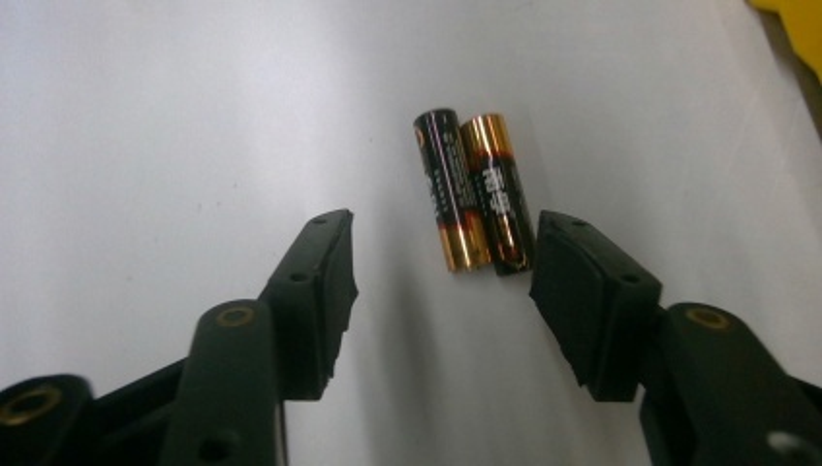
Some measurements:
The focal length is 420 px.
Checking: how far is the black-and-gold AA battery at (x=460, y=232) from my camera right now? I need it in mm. 125 millimetres.
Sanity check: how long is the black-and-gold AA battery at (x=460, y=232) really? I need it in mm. 49 millimetres.
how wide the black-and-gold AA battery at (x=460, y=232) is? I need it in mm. 12 millimetres.
